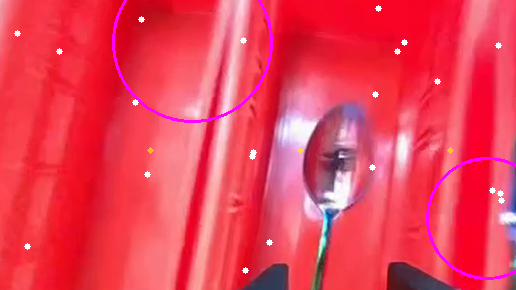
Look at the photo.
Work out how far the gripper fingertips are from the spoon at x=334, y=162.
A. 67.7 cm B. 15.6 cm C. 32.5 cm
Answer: B
